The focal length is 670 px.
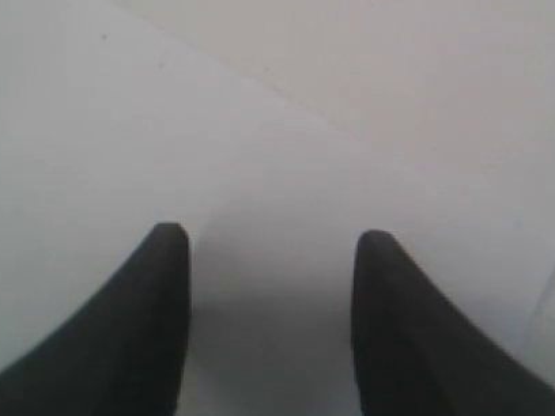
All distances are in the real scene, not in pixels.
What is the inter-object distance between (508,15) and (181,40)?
76mm

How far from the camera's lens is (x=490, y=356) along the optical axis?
84mm

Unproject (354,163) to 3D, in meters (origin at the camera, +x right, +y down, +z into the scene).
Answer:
(0.017, -0.009, 0.144)

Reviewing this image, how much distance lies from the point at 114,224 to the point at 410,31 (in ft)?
0.258

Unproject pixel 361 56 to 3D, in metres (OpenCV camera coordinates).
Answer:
(0.019, -0.035, 0.150)

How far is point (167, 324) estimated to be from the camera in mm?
100

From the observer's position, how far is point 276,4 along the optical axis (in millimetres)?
153

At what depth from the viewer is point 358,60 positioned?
150 mm

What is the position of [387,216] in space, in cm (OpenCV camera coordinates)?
(2.3, 0.2, 14.1)

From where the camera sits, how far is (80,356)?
0.079 metres

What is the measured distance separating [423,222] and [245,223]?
1.45 inches

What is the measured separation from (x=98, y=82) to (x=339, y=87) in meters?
0.054

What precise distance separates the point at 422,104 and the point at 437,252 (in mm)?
33

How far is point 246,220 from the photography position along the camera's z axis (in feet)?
0.459

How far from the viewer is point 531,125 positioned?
146mm

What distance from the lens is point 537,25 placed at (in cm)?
15.3

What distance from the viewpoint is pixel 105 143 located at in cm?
14.4

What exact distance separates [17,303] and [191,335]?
3.5 cm
